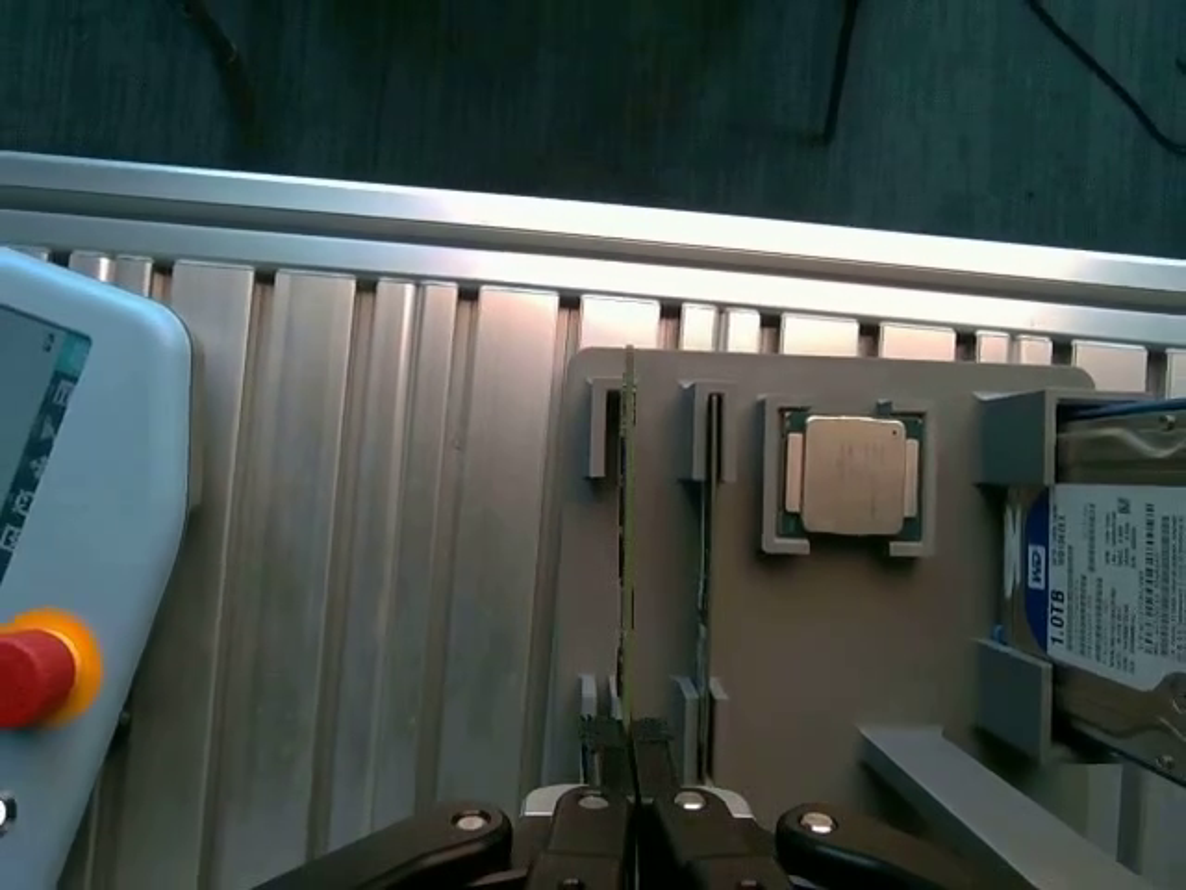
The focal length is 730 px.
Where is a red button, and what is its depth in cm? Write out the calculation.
Location: (39, 668)
Edge pixels: (37, 631), (37, 722)
Span in pixels = 722 - 631 = 91 px
Real span: about 2.7 cm
Depth = focal length * real span / span in pixels = 730 * 2.7 / 91 = 21.7 cm
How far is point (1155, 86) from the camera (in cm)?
121.7
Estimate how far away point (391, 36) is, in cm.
114.0
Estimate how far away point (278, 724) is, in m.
0.277
